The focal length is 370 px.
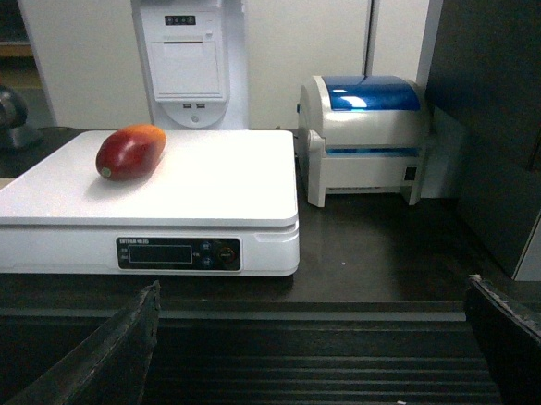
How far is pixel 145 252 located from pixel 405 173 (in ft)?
1.227

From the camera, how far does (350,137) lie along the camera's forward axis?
51.5cm

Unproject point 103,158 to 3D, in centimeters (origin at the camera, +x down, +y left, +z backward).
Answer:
(-4.9, 18.7, -41.7)

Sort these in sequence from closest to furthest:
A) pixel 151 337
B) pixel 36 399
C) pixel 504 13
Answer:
pixel 36 399 → pixel 151 337 → pixel 504 13

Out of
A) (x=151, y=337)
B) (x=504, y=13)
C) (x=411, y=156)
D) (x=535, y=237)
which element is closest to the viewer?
(x=151, y=337)

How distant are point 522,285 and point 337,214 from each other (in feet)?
0.798

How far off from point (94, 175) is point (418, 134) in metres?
0.432

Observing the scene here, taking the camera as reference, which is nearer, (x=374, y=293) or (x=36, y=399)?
(x=36, y=399)

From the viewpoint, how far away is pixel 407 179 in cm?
54.9

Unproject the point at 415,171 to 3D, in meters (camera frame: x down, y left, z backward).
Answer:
(-0.045, -0.211, -0.541)

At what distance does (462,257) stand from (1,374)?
58.5cm

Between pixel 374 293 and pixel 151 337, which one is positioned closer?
pixel 151 337

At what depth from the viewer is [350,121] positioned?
508mm

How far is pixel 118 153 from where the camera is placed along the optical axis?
1.376ft

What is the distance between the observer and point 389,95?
520 mm

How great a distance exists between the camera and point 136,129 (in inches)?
17.92

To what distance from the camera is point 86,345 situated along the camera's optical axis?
0.076 m

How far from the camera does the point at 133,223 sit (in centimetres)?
38.1

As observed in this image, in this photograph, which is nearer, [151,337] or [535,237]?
[151,337]

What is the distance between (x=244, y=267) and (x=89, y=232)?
165mm

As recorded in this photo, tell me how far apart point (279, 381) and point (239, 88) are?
1.569ft

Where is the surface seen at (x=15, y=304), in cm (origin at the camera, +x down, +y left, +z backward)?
(11.1, 27.7, -40.3)

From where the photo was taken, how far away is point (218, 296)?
399 millimetres
